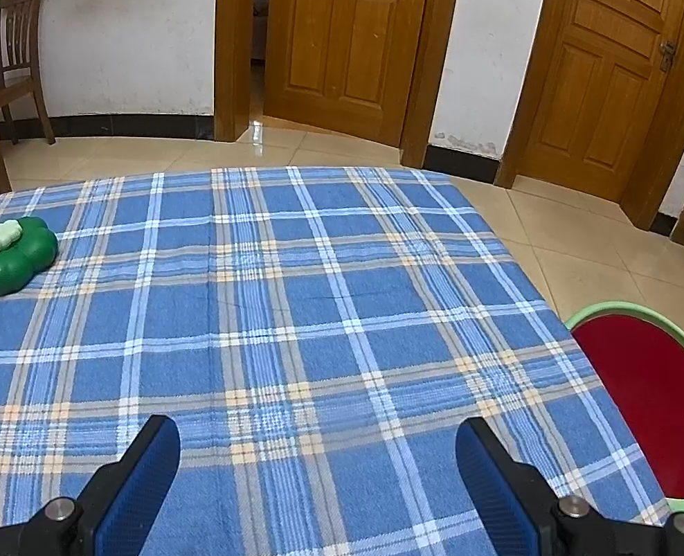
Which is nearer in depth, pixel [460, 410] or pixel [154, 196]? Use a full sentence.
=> Measured from the camera, the closer of pixel [460, 410] and pixel [154, 196] is pixel [460, 410].
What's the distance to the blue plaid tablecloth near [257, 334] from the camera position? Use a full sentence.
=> From the look of it, the blue plaid tablecloth near [257, 334] is 28 cm from the camera.
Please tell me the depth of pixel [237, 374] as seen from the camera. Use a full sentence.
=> The depth at pixel [237, 374] is 25 cm.
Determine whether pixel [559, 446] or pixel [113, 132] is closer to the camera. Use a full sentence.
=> In the depth comparison of pixel [559, 446] and pixel [113, 132], the closer one is pixel [559, 446].
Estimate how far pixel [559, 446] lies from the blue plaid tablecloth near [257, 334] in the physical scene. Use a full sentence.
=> The distance of the blue plaid tablecloth near [257, 334] from pixel [559, 446] is about 21 cm.
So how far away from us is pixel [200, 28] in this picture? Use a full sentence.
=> The distance between the lens and pixel [200, 28] is 157 cm.
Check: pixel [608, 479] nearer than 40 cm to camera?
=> yes
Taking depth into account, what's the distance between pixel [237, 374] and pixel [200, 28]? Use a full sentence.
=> Between pixel [237, 374] and pixel [200, 28], the distance is 184 cm.
